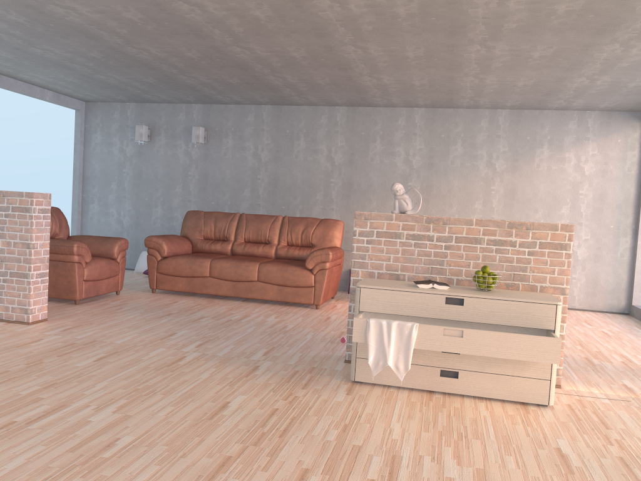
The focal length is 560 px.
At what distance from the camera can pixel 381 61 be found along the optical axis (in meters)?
5.16

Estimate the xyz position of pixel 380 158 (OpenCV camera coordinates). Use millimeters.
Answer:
(798, -1090, 7409)

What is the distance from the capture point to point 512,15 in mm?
3845

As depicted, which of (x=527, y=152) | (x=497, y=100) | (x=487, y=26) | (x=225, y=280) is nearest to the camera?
(x=487, y=26)

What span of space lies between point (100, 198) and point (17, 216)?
406cm

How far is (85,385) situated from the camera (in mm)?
3086

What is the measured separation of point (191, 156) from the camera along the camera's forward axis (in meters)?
8.01

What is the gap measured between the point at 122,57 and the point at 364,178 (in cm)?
334

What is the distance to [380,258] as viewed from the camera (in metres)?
3.80

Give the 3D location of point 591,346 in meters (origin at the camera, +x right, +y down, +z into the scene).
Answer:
(2.39, 0.93, 4.90)

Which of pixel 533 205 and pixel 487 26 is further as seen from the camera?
pixel 533 205

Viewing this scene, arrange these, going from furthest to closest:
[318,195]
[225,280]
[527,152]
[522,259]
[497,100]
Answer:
[318,195], [527,152], [497,100], [225,280], [522,259]

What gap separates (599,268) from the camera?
270 inches

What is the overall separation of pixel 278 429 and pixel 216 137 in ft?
19.4

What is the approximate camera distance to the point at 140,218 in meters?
8.22

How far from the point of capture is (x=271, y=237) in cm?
668

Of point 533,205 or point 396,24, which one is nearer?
point 396,24

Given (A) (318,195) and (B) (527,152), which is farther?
(A) (318,195)

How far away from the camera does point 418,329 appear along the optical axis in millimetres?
3097

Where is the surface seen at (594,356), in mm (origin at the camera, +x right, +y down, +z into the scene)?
(2227, 942, 4505)

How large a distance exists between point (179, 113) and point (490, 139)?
14.3ft

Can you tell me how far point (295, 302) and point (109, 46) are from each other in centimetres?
311

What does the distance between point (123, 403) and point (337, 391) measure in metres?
1.17
